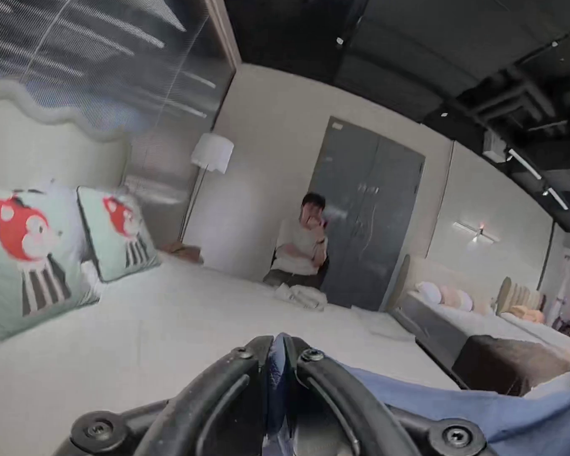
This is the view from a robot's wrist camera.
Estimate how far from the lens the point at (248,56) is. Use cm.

277.2

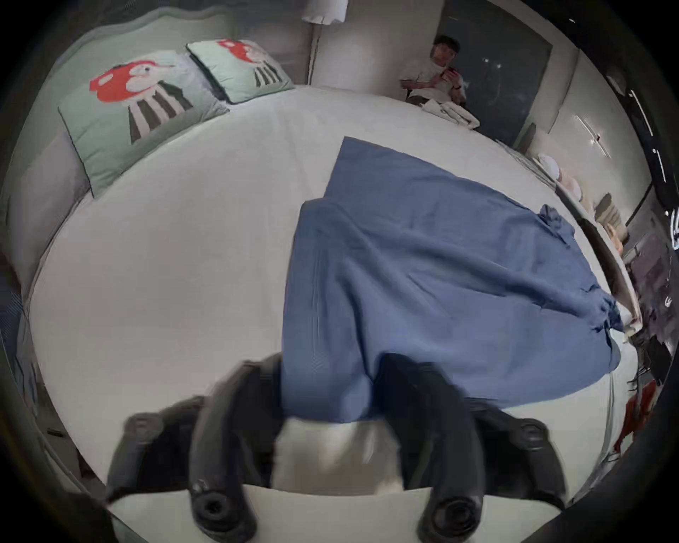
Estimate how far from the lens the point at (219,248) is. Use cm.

14.7

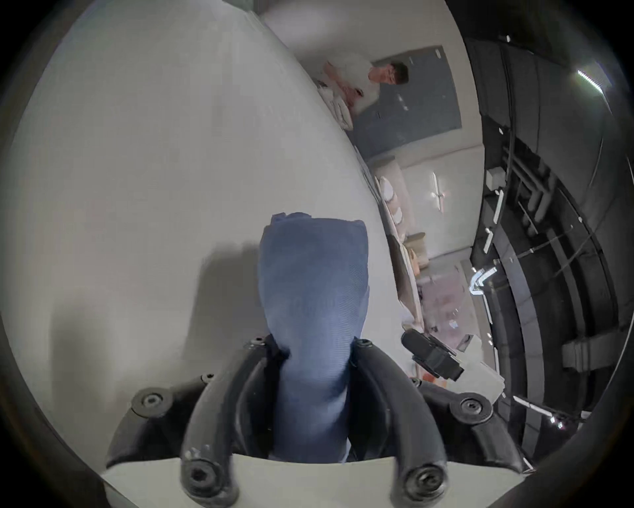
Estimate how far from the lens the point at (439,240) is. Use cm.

458.8

